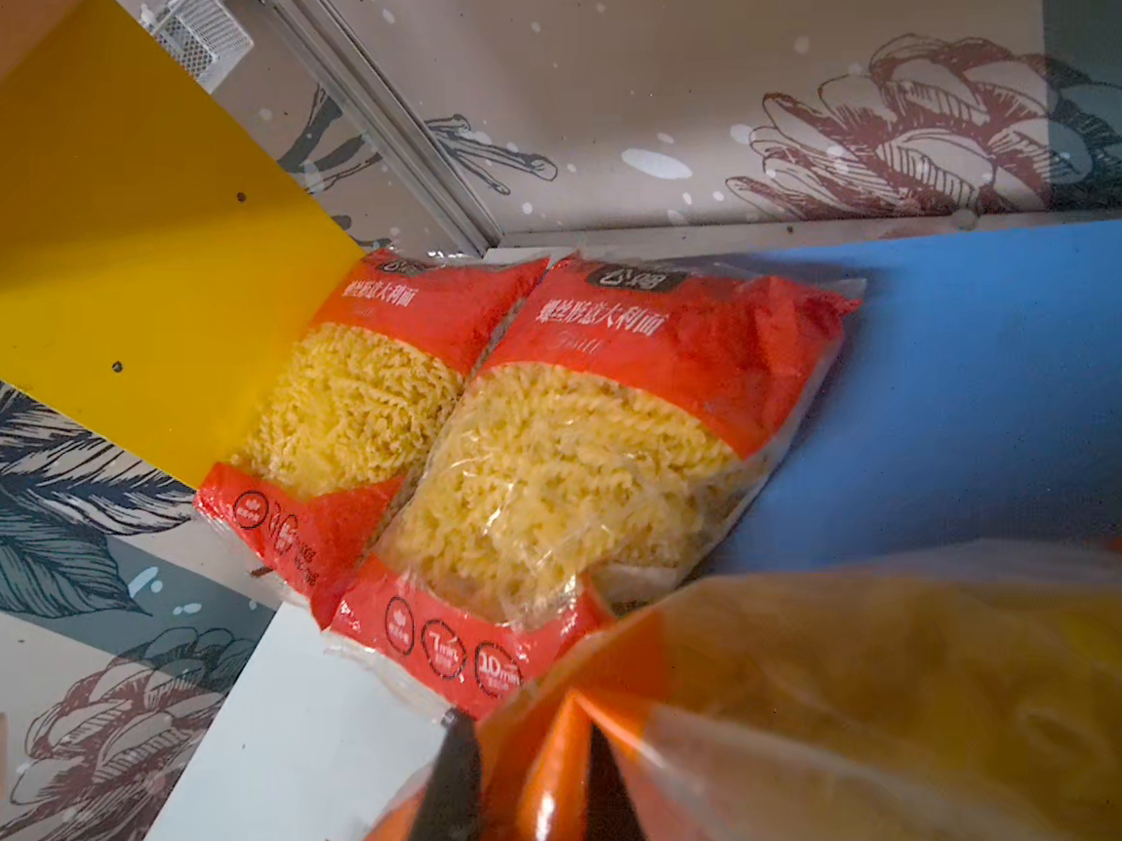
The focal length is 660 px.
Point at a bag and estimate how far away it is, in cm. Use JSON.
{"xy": [610, 449], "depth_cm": 25.1}
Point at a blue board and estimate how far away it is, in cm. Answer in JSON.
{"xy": [1085, 380], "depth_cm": 21.4}
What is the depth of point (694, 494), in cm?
23.8
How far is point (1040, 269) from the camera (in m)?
0.242
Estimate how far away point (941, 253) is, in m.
0.267
